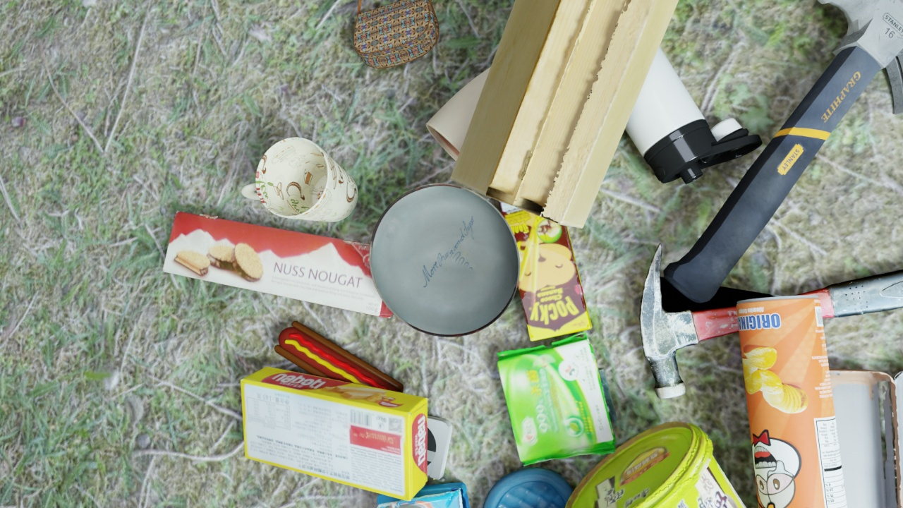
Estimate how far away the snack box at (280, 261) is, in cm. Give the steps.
Opposite edges: (163, 264), (390, 310)
True size: about 25.6 cm
Size in the image = sqrt((390 - 163)^2 + (310 - 264)^2) = 232 px
Focal length: about 650 px
Depth = focal length * true size / size in the image = 650 * 25.6 / 232 = 71.7 cm
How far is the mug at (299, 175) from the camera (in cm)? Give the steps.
Opposite edges: (262, 155), (352, 211)
True size: about 11.3 cm
Size in the image = sqrt((352 - 262)^2 + (211 - 155)^2) = 106 px
Depth = focal length * true size / size in the image = 650 * 11.3 / 106 = 69.3 cm
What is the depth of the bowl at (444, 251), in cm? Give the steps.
Opposite edges: (444, 184), (444, 337)
True size: about 15.3 cm
Size in the image = 337 - 184 = 153 px
Depth = focal length * true size / size in the image = 650 * 15.3 / 153 = 65.0 cm
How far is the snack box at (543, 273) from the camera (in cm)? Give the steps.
Opposite edges: (505, 203), (537, 341)
True size: about 14.1 cm
Size in the image = sqrt((537 - 505)^2 + (341 - 203)^2) = 142 px
Depth = focal length * true size / size in the image = 650 * 14.1 / 142 = 64.5 cm
